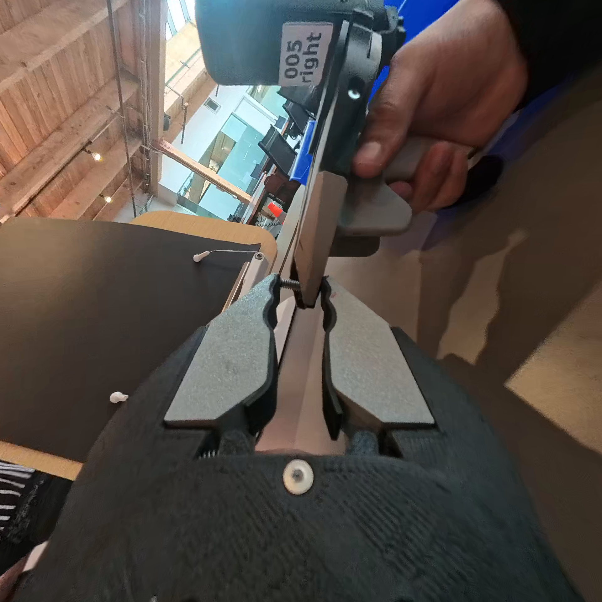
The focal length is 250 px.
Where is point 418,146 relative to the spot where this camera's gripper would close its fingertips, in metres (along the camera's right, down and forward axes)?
(0.074, -0.083, 0.007)

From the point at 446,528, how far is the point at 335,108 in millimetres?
145

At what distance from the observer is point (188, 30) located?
16.208 feet

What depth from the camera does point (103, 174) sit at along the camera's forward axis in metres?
4.67

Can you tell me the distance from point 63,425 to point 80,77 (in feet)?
17.36

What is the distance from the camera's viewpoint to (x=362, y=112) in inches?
4.69

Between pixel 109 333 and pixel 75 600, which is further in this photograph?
pixel 109 333

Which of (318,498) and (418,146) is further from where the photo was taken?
(418,146)

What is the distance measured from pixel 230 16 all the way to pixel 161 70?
576.3 cm

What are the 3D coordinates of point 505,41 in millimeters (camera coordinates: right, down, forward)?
(112, -141, 138)

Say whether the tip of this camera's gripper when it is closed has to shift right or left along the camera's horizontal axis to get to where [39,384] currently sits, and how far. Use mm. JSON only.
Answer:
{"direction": "left", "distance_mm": 268}

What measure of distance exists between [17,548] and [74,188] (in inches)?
209.60

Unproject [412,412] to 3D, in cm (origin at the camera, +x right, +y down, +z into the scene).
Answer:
(2.9, 2.9, 6.6)

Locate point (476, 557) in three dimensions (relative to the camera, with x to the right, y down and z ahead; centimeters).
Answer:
(2.8, 4.1, 4.0)

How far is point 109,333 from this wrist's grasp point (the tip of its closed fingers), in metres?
0.26

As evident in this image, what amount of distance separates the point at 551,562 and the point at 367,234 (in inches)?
4.85

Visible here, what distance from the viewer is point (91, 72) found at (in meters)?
3.56

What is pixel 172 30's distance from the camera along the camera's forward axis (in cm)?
461.9

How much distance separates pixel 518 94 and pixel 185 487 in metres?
0.24

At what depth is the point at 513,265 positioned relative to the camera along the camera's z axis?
0.14 m

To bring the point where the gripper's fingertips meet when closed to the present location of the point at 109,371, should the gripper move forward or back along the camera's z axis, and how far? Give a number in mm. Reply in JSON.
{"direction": "forward", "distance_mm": 113}

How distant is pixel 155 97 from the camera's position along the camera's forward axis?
14.571ft

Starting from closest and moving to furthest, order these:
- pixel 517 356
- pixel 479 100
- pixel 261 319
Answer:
pixel 261 319 → pixel 517 356 → pixel 479 100

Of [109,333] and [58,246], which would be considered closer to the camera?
[109,333]

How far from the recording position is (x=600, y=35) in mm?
133

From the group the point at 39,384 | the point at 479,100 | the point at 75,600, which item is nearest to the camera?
the point at 75,600

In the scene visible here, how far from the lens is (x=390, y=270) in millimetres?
234
